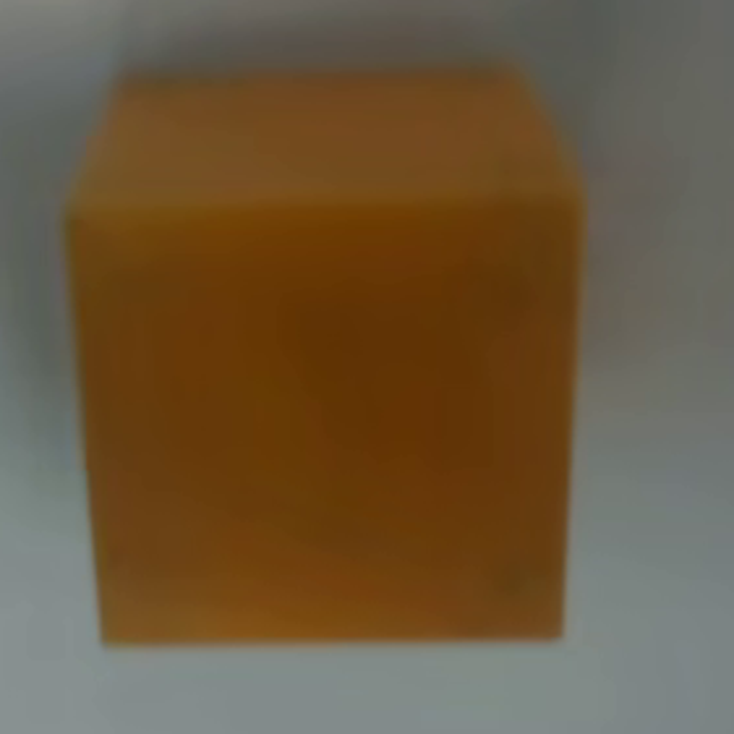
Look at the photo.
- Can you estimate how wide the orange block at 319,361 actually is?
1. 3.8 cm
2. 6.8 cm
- 1. 3.8 cm
